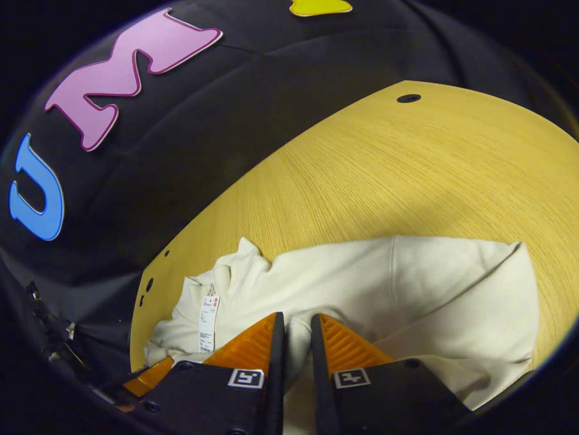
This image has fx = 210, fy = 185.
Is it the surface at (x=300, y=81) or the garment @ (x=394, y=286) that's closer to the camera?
garment @ (x=394, y=286)
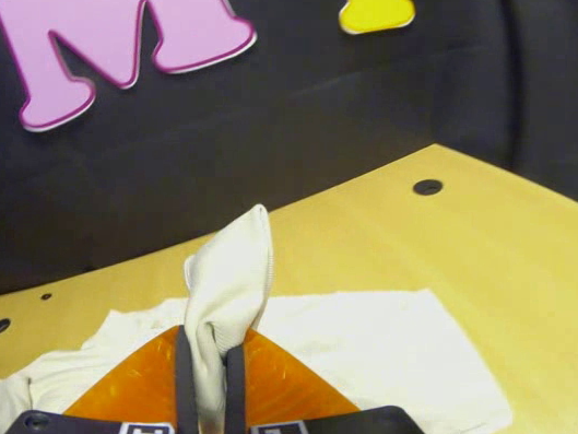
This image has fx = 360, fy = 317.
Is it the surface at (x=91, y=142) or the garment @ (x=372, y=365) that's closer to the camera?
garment @ (x=372, y=365)
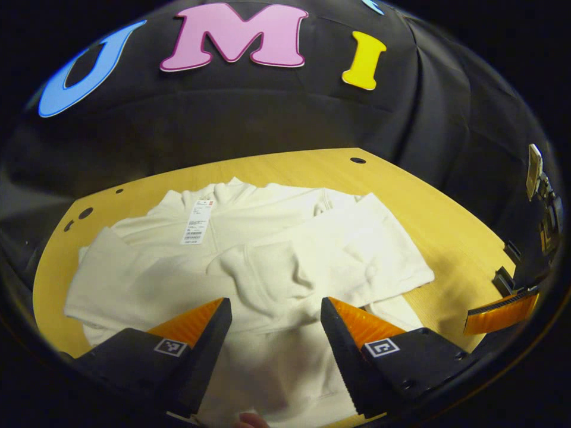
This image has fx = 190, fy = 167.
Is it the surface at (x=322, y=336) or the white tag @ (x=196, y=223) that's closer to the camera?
surface at (x=322, y=336)
